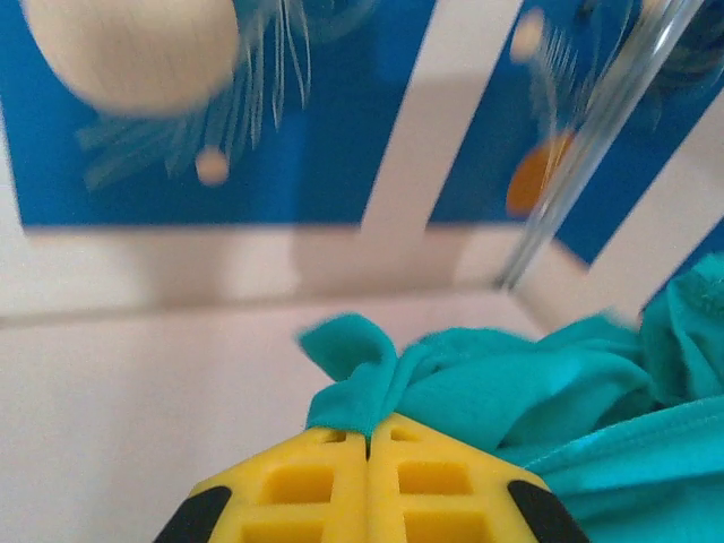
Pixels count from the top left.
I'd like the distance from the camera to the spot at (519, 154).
around 727 mm
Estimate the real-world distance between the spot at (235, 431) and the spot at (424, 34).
around 508 mm
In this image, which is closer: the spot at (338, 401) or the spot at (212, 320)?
the spot at (338, 401)
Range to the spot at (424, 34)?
around 521 mm
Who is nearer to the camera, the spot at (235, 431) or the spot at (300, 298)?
the spot at (235, 431)
